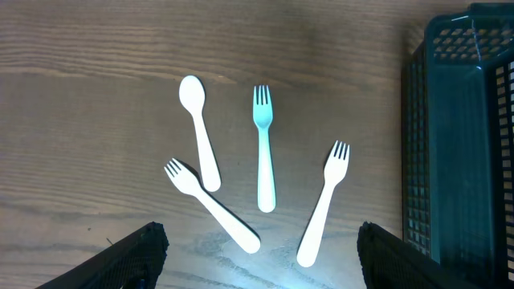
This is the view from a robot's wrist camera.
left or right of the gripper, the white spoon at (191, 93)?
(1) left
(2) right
1
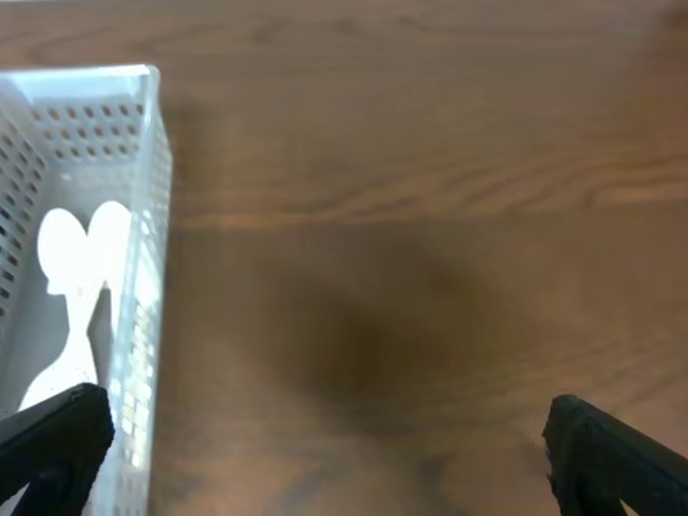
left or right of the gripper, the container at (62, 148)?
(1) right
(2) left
2
